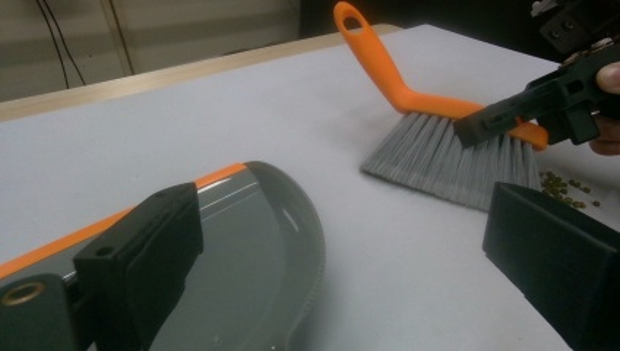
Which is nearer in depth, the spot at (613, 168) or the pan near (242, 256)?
It's the pan near (242, 256).

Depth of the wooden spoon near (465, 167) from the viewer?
I can't spot any wooden spoon.

